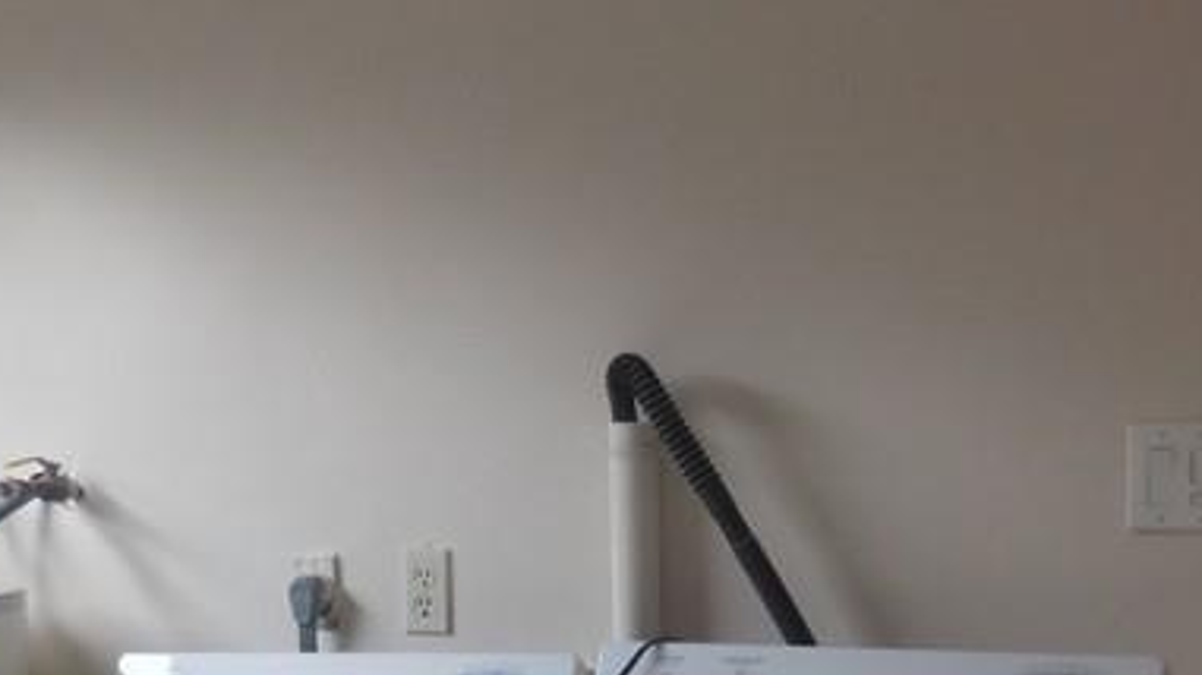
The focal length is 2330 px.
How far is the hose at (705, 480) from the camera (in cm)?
288.8
